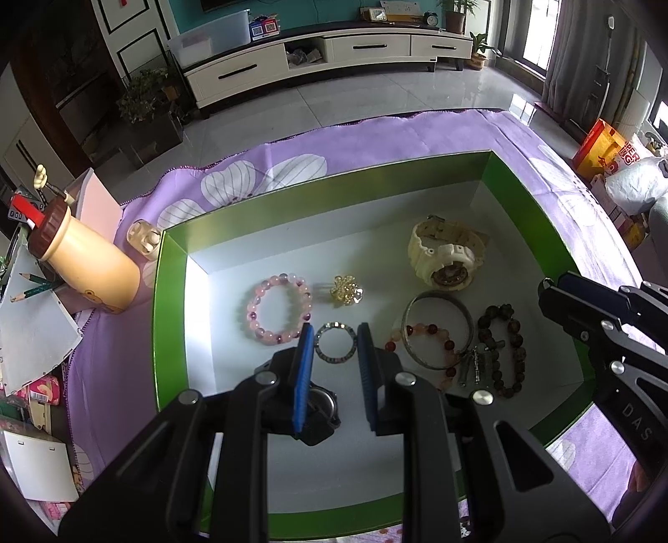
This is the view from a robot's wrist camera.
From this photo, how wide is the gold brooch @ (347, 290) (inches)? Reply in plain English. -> The gold brooch @ (347, 290) is roughly 1.0 in across.
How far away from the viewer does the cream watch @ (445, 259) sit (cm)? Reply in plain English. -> In camera coordinates, the cream watch @ (445, 259) has a depth of 16.7 cm.
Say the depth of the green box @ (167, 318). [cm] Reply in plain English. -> Relative to the camera, the green box @ (167, 318) sits at a depth of 14.2 cm.
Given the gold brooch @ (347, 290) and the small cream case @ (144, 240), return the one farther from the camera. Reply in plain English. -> Ranking the gold brooch @ (347, 290) and the small cream case @ (144, 240) by depth, the farther comes out as the small cream case.
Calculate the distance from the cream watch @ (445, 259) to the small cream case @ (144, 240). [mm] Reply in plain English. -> From the cream watch @ (445, 259) to the small cream case @ (144, 240) it is 309 mm.
